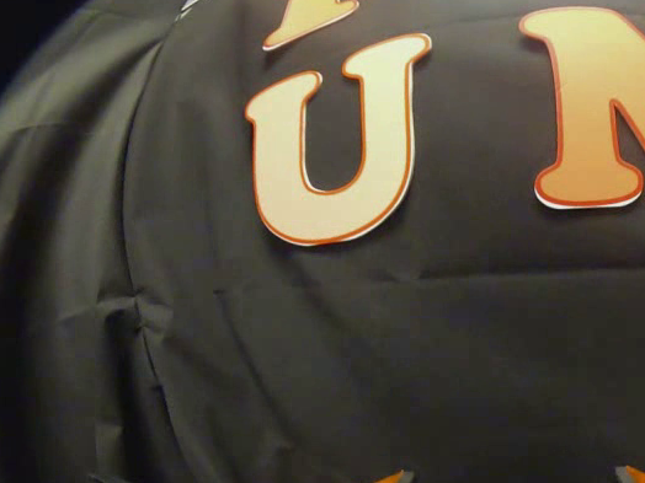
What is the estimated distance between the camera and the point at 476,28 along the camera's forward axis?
1.505 feet

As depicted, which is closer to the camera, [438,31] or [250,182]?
[438,31]

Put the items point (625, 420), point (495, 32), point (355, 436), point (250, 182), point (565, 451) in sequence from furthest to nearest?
1. point (250, 182)
2. point (355, 436)
3. point (495, 32)
4. point (565, 451)
5. point (625, 420)

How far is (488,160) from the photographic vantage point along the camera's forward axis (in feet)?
1.45

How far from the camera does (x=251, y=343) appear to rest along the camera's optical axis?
69.8 centimetres

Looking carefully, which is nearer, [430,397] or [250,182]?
[430,397]

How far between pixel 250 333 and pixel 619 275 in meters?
0.59

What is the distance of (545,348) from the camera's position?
399 mm

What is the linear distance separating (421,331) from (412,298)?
2.01 inches

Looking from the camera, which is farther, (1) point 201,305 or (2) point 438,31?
(1) point 201,305

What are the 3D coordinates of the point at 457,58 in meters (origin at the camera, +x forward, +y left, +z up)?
(0.470, -0.139, 0.284)

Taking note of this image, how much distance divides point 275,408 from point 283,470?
7.06 inches

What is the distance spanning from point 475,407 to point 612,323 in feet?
0.73

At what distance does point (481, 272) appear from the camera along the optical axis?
0.45 m

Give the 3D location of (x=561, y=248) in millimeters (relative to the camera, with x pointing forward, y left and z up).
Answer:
(390, -260, -2)

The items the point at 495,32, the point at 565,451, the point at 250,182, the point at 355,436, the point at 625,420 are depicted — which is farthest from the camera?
the point at 250,182

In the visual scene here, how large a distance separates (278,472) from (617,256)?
2.563ft

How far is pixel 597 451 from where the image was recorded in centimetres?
35.4

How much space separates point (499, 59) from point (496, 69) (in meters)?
0.02

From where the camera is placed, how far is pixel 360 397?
56.7cm

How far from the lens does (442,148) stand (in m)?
0.48

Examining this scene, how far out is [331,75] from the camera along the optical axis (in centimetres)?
58.8

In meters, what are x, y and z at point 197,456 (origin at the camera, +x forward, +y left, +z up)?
(0.719, 0.320, -0.459)
